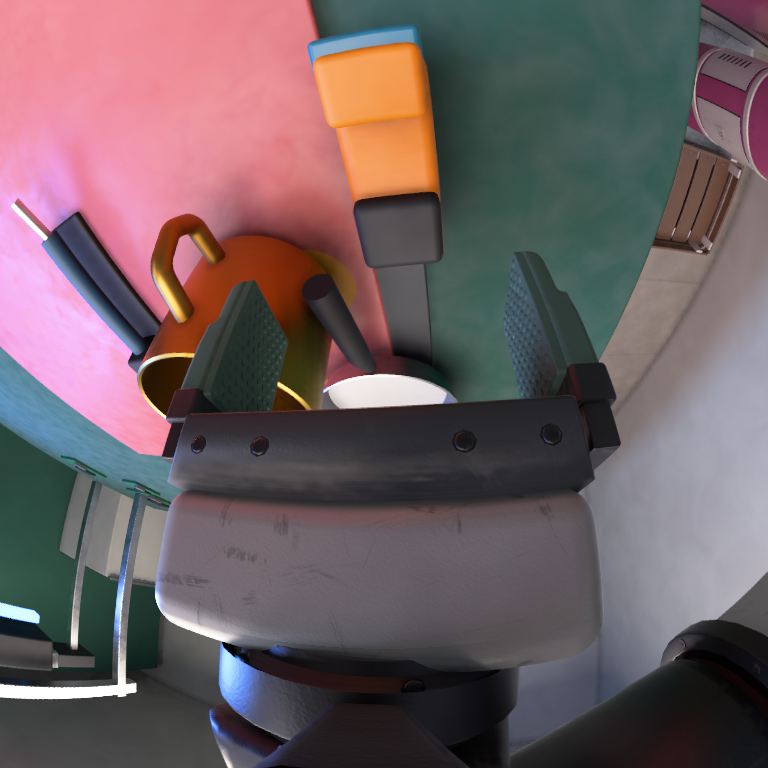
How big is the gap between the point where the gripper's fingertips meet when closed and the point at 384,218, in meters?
0.068

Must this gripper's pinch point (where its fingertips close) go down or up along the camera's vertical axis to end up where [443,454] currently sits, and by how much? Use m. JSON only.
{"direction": "down", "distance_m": 0.046}

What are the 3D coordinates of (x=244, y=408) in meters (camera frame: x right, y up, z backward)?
(-0.048, -0.008, -0.109)

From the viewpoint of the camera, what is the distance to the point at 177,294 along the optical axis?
0.163 metres

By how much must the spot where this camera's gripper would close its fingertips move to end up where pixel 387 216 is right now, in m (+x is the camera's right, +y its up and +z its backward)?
(0.001, 0.056, -0.037)

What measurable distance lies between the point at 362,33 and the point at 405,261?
128 mm

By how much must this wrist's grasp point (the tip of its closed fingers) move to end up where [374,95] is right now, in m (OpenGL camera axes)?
(-0.004, 0.079, 0.030)

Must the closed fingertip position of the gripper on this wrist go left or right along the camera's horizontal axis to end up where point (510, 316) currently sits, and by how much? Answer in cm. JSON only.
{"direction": "right", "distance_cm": 4.8}

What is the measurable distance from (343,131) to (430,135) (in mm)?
43

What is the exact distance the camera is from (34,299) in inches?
10.09

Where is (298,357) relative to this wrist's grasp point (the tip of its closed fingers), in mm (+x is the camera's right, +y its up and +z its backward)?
(-53, -17, -74)

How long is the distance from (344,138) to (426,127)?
0.041m

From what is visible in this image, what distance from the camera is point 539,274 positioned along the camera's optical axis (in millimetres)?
95

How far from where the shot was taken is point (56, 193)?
0.521 ft

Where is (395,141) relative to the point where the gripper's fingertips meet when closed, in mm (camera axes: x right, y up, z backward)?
(5, 88, -10)

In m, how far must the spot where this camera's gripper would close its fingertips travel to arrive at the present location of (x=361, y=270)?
0.145

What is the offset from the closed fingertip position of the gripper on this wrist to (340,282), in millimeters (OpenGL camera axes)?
(-36, 51, -142)

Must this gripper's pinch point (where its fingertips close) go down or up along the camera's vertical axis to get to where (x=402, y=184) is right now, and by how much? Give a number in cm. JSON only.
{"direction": "up", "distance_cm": 7.3}

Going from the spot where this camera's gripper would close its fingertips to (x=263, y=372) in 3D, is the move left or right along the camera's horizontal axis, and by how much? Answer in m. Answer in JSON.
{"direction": "left", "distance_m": 0.047}

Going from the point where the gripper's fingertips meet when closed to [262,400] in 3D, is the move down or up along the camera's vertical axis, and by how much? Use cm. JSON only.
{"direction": "down", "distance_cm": 3.9}
